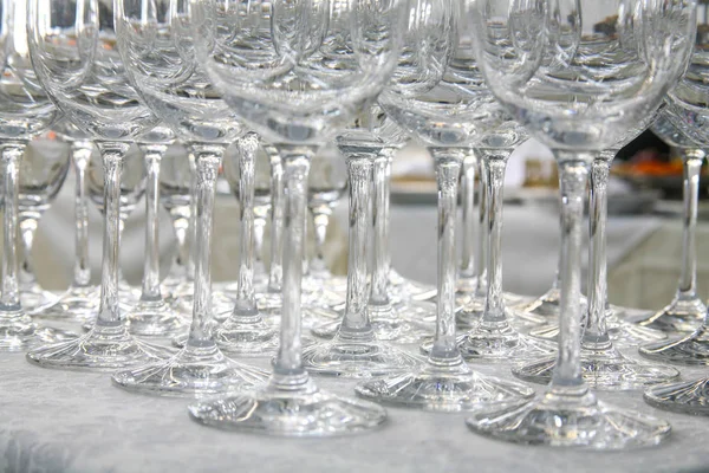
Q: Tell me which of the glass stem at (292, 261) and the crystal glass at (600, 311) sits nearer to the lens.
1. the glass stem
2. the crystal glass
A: 1
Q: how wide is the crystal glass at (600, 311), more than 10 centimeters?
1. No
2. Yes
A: 1
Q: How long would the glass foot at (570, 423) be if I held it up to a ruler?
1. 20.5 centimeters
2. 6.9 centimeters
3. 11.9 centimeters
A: 2
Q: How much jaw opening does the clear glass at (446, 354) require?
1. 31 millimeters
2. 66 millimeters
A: 2
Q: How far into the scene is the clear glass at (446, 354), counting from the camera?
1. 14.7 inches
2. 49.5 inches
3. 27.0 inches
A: 3
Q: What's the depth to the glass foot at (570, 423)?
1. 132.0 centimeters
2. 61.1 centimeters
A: 2
